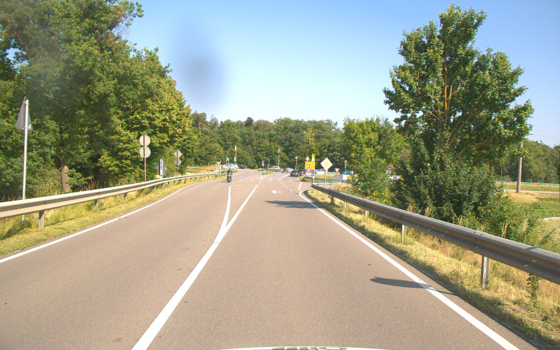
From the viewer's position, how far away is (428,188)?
1504 centimetres

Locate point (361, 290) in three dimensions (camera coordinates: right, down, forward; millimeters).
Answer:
(1015, 1482, 6200)

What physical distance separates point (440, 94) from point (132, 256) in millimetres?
13350

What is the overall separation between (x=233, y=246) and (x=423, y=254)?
3.79 m

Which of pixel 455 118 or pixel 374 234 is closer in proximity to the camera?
pixel 374 234

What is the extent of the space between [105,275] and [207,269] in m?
1.49

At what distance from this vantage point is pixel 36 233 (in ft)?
35.0

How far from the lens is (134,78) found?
19.6 metres

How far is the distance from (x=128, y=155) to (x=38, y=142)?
1864cm

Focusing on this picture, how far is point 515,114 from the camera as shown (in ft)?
51.2

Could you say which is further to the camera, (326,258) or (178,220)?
(178,220)

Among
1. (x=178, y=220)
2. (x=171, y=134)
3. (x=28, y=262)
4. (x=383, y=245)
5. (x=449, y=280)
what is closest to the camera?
(x=449, y=280)

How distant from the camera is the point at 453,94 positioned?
17.7m

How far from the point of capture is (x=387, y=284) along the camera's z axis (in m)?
6.63

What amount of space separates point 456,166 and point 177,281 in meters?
12.6

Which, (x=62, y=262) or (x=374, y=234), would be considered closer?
(x=62, y=262)

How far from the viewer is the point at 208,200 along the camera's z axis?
23.1m

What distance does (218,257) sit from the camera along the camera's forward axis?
8413 millimetres

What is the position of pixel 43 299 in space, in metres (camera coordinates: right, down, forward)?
(-2.90, 1.45, 5.65)

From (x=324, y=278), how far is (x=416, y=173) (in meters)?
11.1

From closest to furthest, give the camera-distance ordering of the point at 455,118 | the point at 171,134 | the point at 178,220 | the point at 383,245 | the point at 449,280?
1. the point at 449,280
2. the point at 383,245
3. the point at 178,220
4. the point at 455,118
5. the point at 171,134

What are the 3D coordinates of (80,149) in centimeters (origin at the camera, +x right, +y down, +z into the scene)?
(-916, -98, 2117)

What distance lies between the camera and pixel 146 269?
733cm
